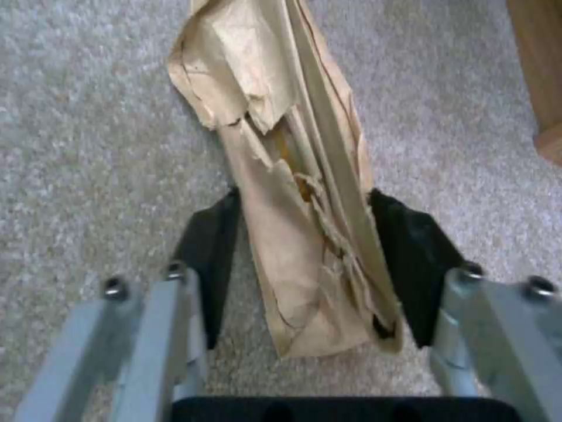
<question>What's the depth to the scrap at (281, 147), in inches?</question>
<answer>5.3 inches</answer>
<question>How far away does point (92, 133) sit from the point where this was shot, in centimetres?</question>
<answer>11.6 centimetres</answer>
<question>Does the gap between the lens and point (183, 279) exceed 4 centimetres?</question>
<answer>Yes</answer>
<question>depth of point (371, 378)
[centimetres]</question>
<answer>13.7 centimetres</answer>
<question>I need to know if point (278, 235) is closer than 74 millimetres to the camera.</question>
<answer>No</answer>
